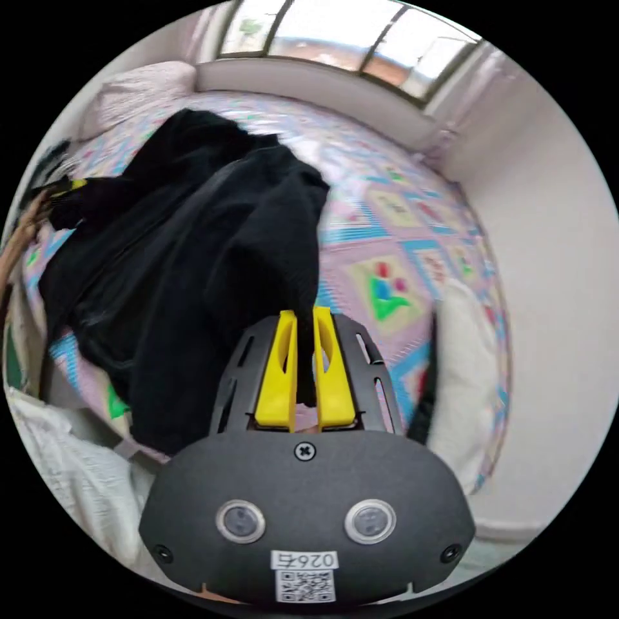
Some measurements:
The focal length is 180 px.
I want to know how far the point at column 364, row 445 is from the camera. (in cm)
Around 5.7 cm.
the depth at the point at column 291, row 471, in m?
Around 0.050 m.
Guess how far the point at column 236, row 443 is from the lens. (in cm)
Around 5.7 cm.
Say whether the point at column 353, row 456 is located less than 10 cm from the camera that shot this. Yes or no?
Yes.
